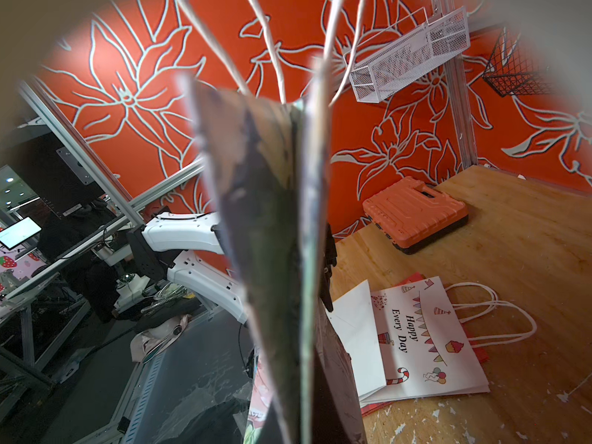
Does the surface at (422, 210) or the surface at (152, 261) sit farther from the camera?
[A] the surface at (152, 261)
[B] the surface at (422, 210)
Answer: B
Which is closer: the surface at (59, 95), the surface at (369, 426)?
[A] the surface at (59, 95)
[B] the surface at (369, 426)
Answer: B
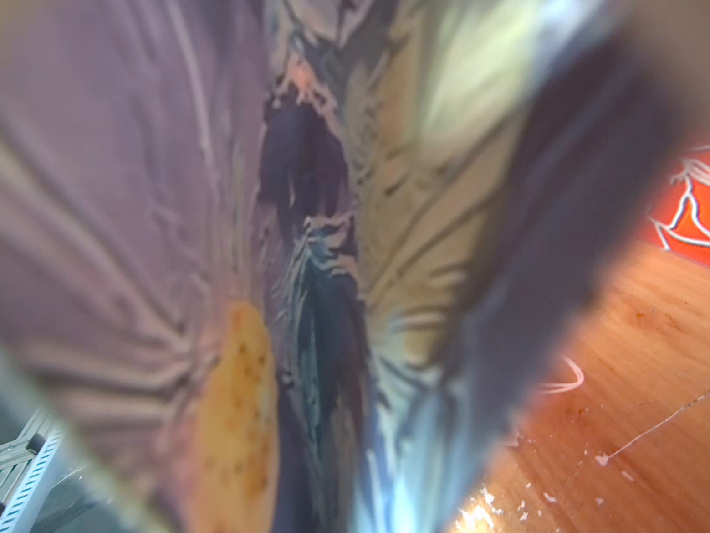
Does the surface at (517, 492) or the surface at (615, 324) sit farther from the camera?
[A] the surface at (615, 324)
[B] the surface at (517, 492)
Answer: A
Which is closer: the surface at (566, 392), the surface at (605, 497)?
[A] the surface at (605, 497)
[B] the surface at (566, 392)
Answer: A
